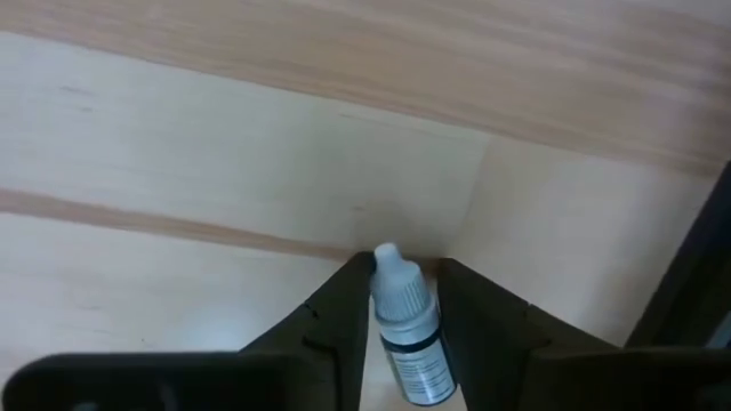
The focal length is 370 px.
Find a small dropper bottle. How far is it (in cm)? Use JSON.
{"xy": [407, 313], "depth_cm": 9.4}
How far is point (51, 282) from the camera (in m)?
0.095
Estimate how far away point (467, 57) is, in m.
0.084
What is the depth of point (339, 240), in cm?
9.9
